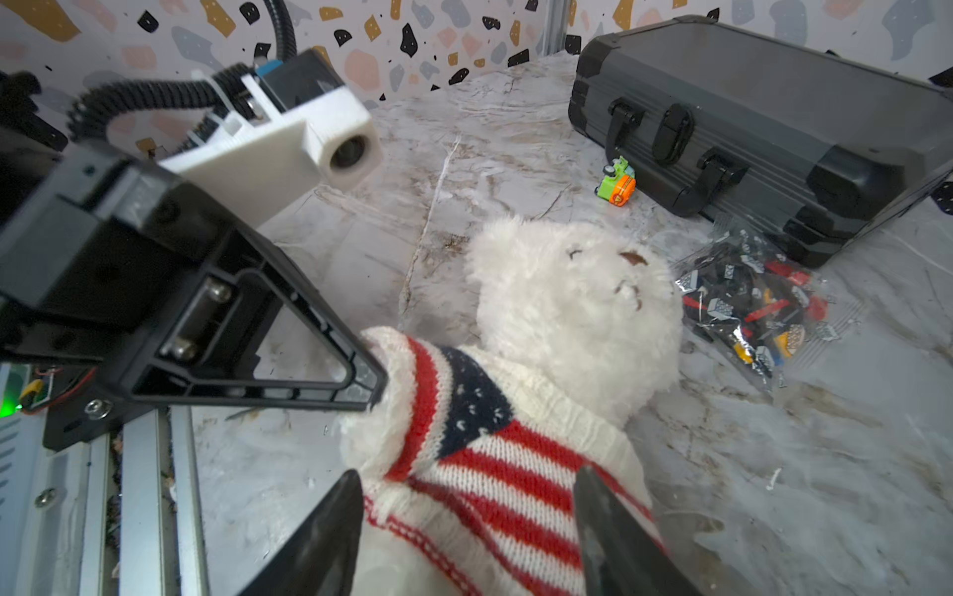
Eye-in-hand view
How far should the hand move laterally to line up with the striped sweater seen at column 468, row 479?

0.1cm right

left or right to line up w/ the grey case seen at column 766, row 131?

Right

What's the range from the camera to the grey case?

~28.2cm

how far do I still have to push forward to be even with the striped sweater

~1.9cm

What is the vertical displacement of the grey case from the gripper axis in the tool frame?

7.5cm up

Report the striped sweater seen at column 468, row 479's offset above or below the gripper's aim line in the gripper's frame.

2.4cm down

